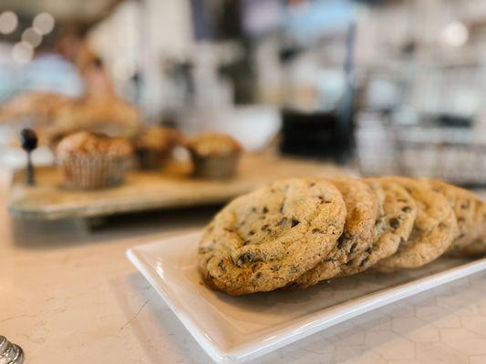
Question: I'm about to grab the muffin located at (93, 159). How wide is it?
Answer: About 0.072 m

Question: Figure out whether the wooden serving board or the chocolate chip cookie located at (272, 235) is nearer the camera.
Answer: The chocolate chip cookie

Question: How far are the chocolate chip cookie located at (272, 235) and the wooden serving board located at (150, 189) from each other?
Answer: About 0.190 m

Question: Tell me how long the chocolate chip cookie located at (272, 235) is, end to end.
Answer: About 0.104 m

